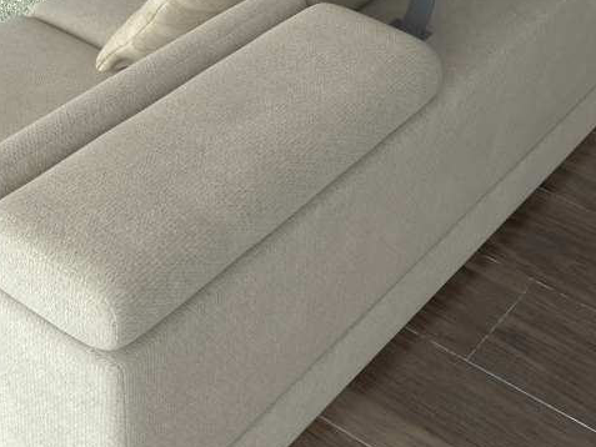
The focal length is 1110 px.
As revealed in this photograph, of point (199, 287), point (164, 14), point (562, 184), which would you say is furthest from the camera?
point (562, 184)

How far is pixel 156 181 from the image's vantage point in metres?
1.41

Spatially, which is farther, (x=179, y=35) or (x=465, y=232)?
(x=465, y=232)

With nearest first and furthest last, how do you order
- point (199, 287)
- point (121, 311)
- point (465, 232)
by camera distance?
point (121, 311) < point (199, 287) < point (465, 232)

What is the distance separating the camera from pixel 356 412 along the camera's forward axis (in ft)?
6.73

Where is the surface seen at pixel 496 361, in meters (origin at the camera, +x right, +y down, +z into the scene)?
(0.39, 0.27, 2.18)

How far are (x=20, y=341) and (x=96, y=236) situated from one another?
20 centimetres

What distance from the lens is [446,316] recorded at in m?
2.26

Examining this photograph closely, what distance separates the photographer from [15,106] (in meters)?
2.04

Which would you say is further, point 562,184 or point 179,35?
point 562,184

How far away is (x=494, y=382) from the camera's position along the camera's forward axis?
7.00ft

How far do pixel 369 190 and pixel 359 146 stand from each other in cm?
12

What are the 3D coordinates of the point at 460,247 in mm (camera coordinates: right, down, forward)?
(326, 49, 2222)

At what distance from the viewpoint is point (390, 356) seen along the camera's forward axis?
7.11 ft

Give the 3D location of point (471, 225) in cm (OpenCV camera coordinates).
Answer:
(35, 0, 222)

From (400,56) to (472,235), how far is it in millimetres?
658

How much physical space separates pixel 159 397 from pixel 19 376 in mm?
198

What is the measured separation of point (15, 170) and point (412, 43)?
65 centimetres

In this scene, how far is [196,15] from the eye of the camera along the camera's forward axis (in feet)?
6.38

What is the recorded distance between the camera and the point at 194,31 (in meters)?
1.73

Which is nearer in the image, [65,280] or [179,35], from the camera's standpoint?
[65,280]

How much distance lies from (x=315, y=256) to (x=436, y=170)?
37cm

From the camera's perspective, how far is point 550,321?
7.46ft
